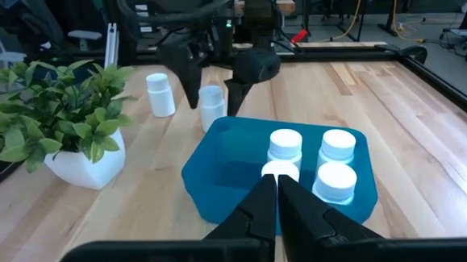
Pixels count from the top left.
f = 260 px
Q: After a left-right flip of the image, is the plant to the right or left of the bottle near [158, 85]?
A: right
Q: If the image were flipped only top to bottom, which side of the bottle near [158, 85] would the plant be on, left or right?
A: left
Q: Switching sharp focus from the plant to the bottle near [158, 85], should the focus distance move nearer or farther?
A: farther
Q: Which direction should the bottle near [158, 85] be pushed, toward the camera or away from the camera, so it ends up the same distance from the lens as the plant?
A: toward the camera
